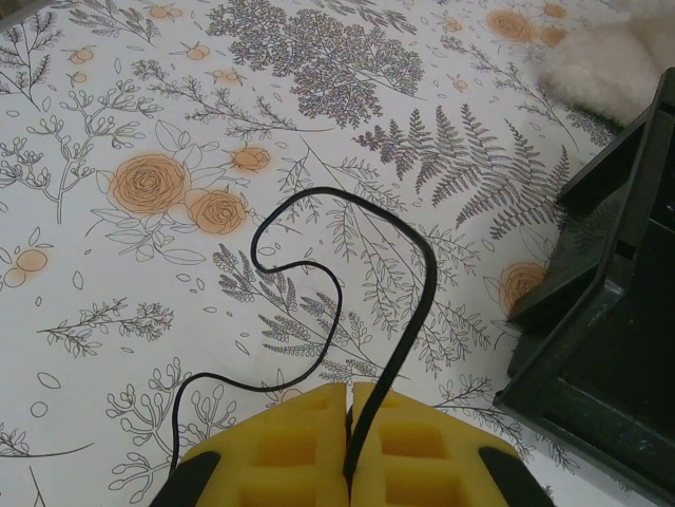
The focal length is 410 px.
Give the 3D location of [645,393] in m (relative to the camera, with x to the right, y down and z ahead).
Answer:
(0.152, 0.069, 0.202)

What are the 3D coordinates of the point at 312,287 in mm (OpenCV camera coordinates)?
(-14, 17, 206)

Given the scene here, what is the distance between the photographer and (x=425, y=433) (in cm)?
7.2

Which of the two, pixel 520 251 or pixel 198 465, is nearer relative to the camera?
pixel 198 465

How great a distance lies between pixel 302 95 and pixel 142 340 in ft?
0.572

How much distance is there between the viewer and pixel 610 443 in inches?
6.12

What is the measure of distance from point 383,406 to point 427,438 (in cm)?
1.1

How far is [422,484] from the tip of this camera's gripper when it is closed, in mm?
35

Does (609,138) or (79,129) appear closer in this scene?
(79,129)

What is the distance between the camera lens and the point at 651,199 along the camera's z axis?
15.9 cm

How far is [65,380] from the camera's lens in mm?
171

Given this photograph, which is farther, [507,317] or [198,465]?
[507,317]

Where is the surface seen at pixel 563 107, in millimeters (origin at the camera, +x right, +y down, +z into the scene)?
(162, -107, 296)

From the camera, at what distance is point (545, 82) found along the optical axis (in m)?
0.300

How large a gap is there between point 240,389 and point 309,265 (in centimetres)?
6.8

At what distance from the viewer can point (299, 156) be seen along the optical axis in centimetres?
24.1

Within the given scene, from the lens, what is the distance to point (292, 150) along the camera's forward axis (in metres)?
0.243

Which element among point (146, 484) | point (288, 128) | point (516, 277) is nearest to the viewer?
point (146, 484)

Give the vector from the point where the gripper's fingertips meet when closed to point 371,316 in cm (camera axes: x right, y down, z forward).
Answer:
(1.3, -0.4, 11.0)

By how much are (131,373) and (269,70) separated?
201 mm

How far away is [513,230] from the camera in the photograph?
240 millimetres

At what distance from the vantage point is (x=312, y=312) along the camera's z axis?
200 millimetres

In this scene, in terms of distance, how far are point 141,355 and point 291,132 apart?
14.8cm

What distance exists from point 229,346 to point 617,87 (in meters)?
0.289

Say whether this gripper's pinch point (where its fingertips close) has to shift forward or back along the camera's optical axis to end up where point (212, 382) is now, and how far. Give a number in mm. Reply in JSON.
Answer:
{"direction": "forward", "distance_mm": 86}

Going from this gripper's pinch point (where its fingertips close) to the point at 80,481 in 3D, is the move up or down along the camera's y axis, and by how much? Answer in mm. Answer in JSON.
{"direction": "down", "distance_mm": 53}

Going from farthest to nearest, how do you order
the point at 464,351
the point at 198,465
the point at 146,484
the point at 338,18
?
the point at 338,18 > the point at 464,351 > the point at 146,484 > the point at 198,465
